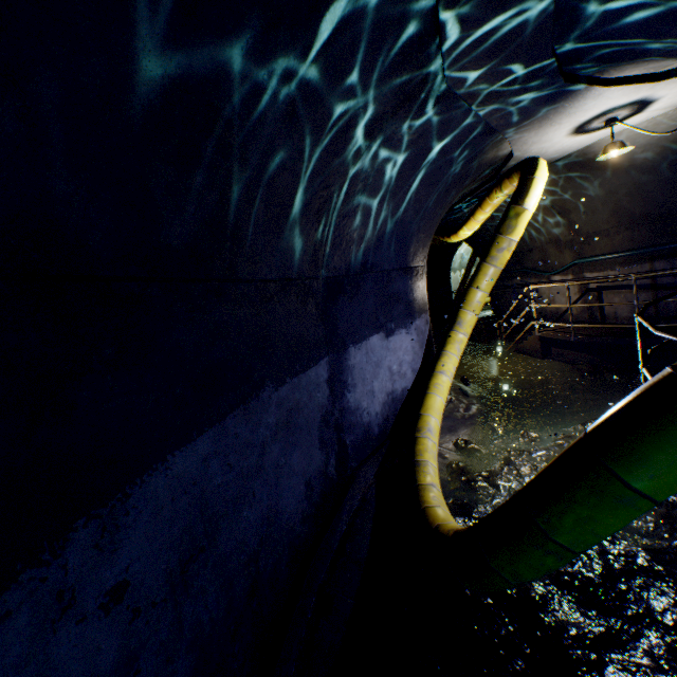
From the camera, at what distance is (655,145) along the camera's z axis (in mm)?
6082

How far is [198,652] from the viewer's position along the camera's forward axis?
5.60 feet

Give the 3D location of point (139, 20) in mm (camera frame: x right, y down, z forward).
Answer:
(-731, -1165, 1240)

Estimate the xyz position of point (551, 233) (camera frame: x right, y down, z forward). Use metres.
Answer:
(5.92, -2.92, 9.41)

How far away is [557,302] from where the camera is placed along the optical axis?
10047 millimetres

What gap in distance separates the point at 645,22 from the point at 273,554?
16.8ft

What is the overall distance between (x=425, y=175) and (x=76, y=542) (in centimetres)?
534

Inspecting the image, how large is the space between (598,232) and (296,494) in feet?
29.8

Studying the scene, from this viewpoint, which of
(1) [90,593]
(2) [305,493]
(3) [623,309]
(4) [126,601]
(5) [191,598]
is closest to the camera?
(1) [90,593]

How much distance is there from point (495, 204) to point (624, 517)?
7.74m

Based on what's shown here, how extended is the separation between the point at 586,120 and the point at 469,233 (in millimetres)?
4465

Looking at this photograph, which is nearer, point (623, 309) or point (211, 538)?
point (211, 538)

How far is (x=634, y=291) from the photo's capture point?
6.44m

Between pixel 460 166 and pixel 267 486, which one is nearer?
pixel 267 486

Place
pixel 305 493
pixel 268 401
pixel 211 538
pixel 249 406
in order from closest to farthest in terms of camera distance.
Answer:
1. pixel 211 538
2. pixel 249 406
3. pixel 268 401
4. pixel 305 493

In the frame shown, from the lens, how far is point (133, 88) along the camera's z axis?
133 centimetres

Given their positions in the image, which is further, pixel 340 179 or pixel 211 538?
pixel 340 179

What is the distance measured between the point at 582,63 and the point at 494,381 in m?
6.82

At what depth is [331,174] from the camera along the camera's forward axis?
3395 millimetres

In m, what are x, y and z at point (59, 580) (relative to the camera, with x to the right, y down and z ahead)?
(-0.94, 0.81, 1.14)

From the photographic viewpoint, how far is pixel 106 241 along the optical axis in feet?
4.60

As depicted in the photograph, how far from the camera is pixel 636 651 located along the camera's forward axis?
2240 millimetres

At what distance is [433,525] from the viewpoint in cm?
311
